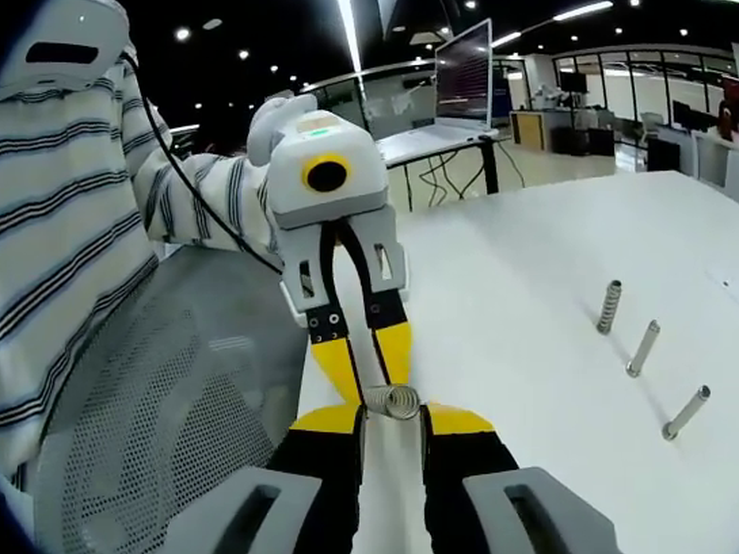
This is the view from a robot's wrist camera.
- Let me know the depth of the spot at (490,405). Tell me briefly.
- The range from the camera to the spot at (490,405) is 203 mm.
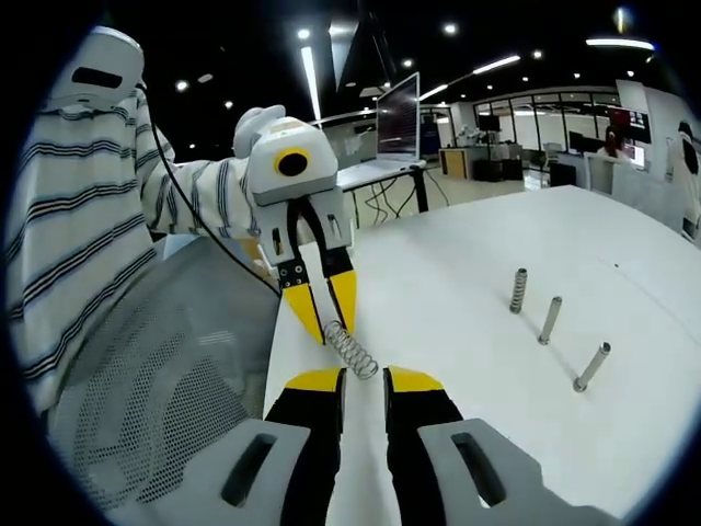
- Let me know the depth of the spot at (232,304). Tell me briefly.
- The range from the camera to the spot at (232,304) is 314 mm.
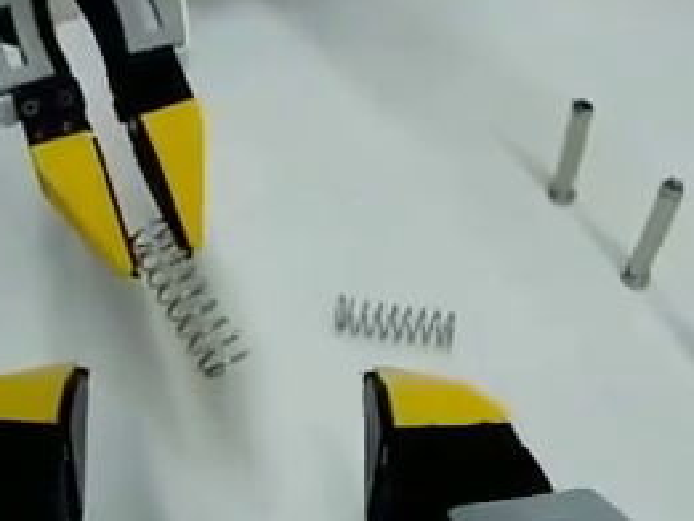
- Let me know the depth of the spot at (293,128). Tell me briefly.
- The range from the camera to the spot at (293,128) is 349 mm.
